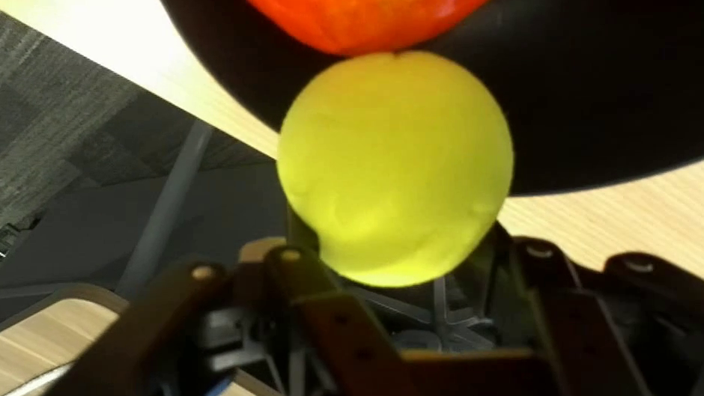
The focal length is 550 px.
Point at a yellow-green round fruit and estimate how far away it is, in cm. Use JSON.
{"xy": [395, 152], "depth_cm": 13.5}
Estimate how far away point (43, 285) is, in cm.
134.0
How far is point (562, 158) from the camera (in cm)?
17.7
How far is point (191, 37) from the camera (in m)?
0.15
